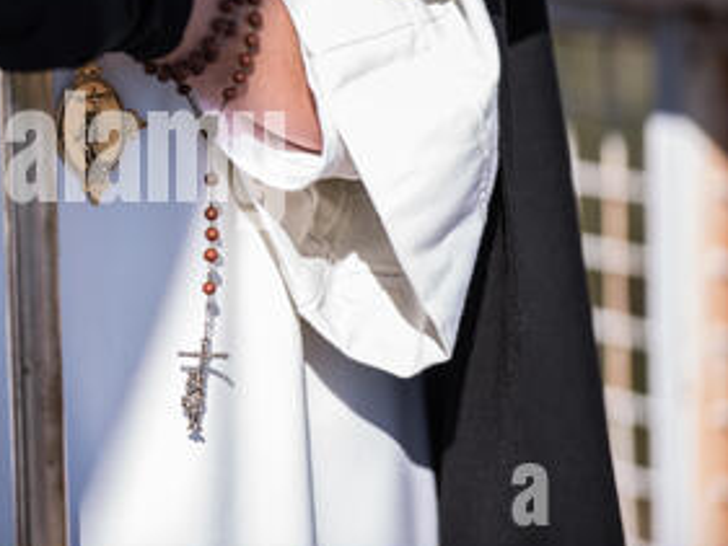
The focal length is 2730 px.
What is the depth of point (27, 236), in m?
1.31
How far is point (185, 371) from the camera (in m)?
1.56
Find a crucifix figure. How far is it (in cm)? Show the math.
Pixel: (198, 384)
Edges: (193, 438), (208, 329)
Span in pixels = sqrt((208 - 193)**2 + (438 - 329)**2) = 110 px
Physical span ~ 6.3 cm
Distance from the camera = focal length * physical span / span in pixels = 2730 * 6.3 / 110 = 156.4 cm
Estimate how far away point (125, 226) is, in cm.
156.2
